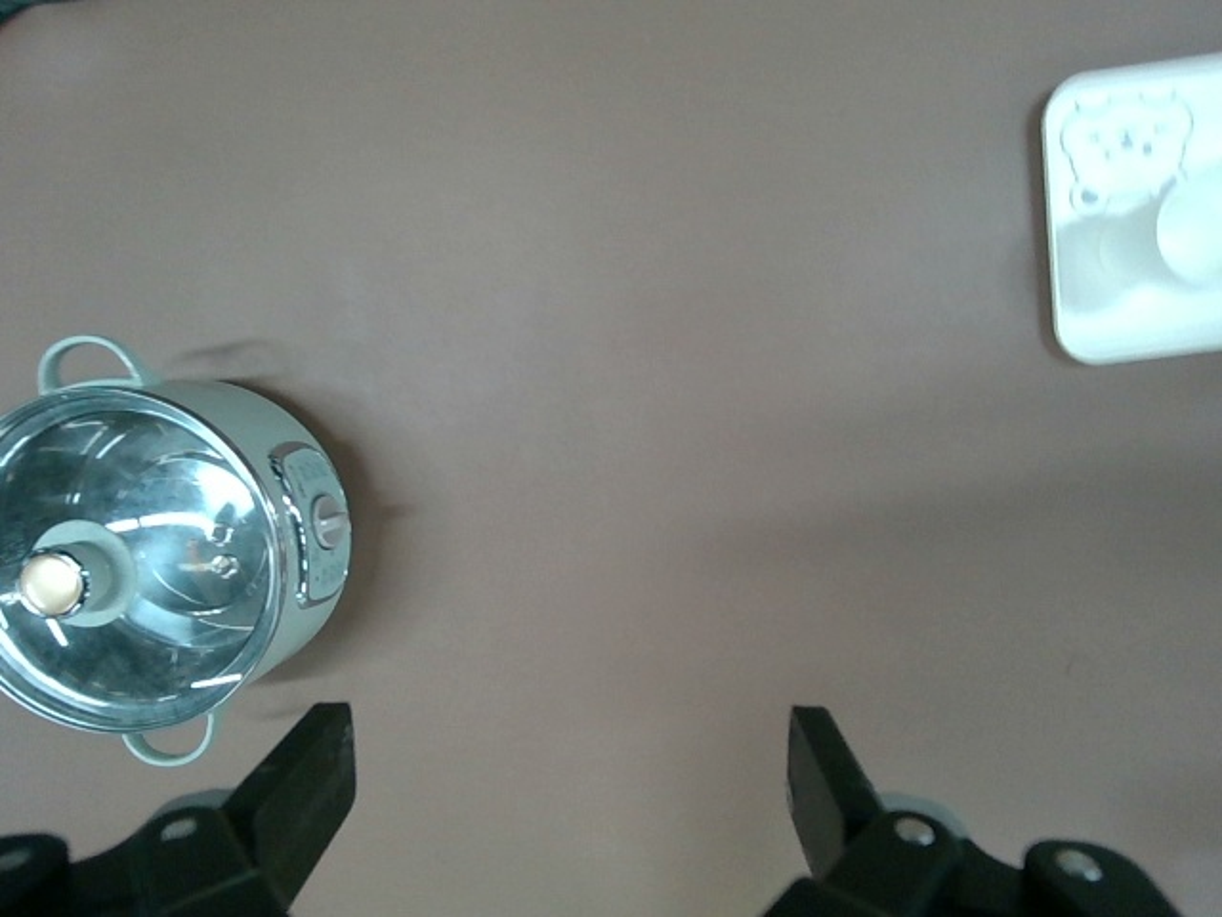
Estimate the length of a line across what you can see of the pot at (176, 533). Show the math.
Actual size: about 26.2 cm
Opposite edges: (73, 727), (224, 384)
Size in pixels = sqrt((224 - 73)^2 + (727 - 384)^2) = 375 px
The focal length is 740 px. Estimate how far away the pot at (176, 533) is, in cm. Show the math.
Distance = focal length * actual size / size in pixels = 740 * 26.2 / 375 = 51.7 cm
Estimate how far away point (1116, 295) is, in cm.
59.3
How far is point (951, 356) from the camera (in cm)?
60.5
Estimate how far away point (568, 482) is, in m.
0.624
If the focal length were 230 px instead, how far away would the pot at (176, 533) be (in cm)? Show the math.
Distance = focal length * actual size / size in pixels = 230 * 26.2 / 375 = 16.1 cm
